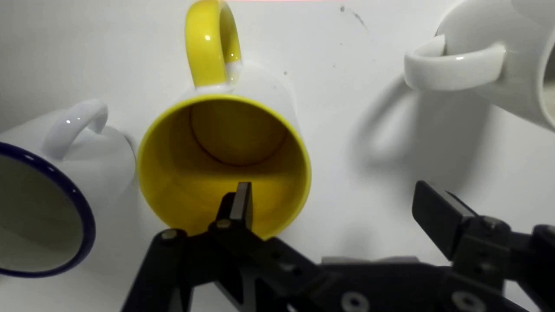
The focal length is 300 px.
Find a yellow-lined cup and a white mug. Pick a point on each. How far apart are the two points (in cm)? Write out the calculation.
Yellow-lined cup: pixel (222, 141), depth ≈ 23.2 cm
White mug: pixel (68, 160), depth ≈ 16.5 cm
Offset across the image ≈ 7.6 cm
Depth offset = 23.2 - 16.5 = 6.7 cm
Total distance = sqrt(offset across the image^2 + depth offset^2) = sqrt(7.6^2 + 6.7^2) = 10.1 cm
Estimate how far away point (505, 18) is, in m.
0.14
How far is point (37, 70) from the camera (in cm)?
20.9
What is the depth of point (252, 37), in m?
0.20
